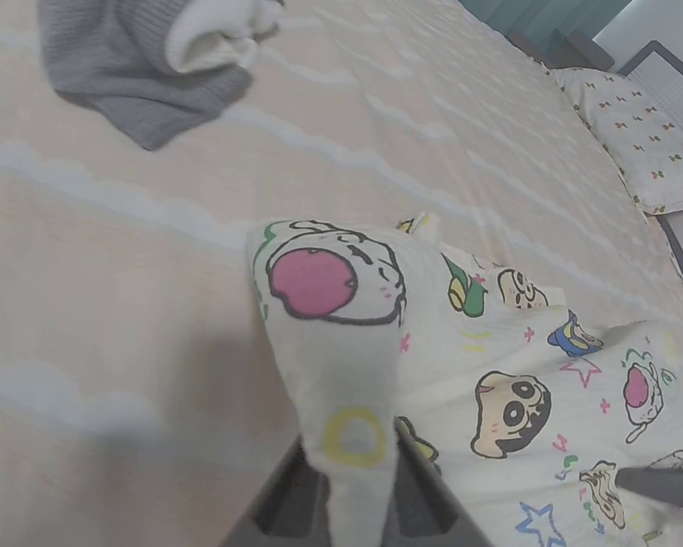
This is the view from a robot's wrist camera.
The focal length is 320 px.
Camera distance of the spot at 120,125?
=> About 12.3 cm
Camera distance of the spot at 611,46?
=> About 96.4 cm
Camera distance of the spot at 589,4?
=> About 94.1 cm
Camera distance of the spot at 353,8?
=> About 31.5 cm
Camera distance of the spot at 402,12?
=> About 41.6 cm
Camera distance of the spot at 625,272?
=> About 34.0 cm
